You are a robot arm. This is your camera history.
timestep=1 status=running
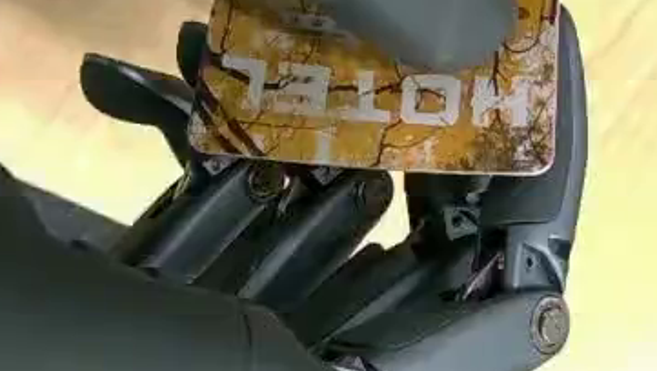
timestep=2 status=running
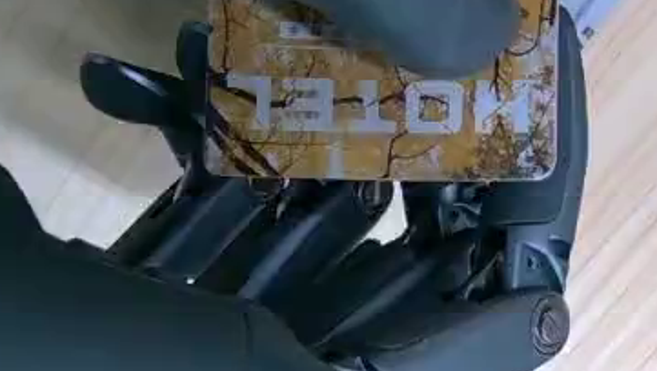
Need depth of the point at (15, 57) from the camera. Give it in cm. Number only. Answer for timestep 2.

18.5

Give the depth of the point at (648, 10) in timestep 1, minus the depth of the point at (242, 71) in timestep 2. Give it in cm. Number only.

12.7

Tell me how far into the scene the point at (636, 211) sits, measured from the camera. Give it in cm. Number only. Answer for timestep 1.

28.1

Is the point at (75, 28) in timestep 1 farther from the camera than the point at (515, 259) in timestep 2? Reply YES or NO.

YES

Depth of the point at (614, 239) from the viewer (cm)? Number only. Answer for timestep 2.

20.4

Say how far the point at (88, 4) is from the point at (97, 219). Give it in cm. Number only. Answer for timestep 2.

5.0

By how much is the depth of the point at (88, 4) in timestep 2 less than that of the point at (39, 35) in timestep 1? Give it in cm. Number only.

4.0

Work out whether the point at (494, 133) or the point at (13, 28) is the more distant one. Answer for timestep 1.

point at (13, 28)

